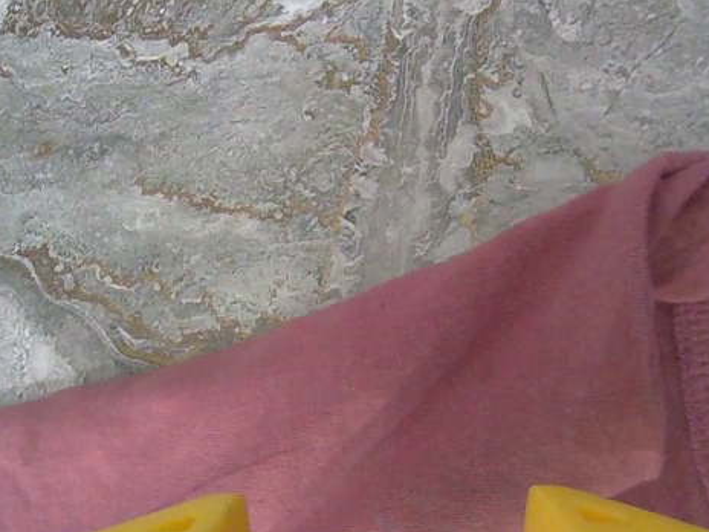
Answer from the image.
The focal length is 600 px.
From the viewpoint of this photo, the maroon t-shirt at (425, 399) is 14.6 cm away.
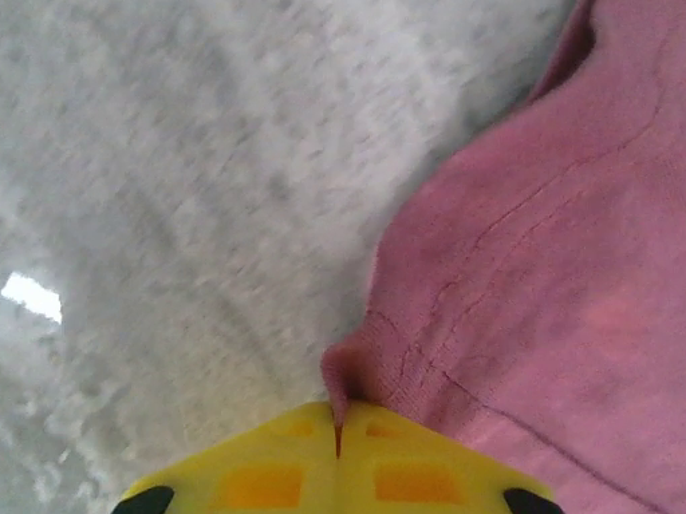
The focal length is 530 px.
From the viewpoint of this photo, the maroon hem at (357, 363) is 8.9 cm away.
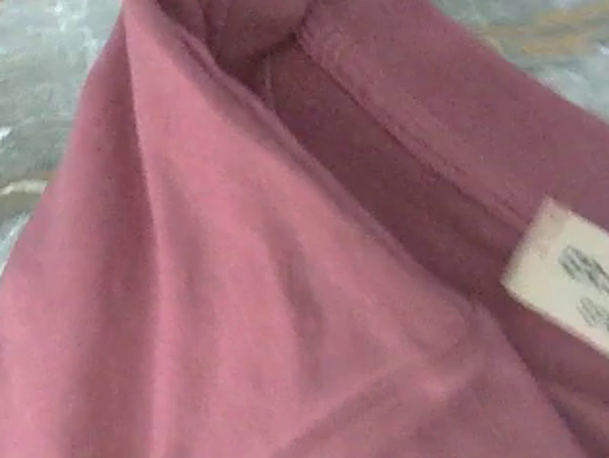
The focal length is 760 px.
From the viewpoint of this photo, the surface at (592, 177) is 13.4 cm away.
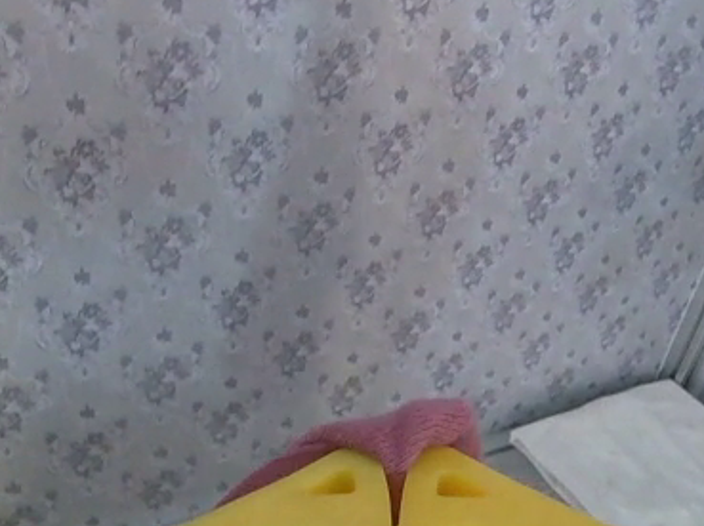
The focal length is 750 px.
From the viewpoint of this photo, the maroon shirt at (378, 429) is 9.1 cm away.
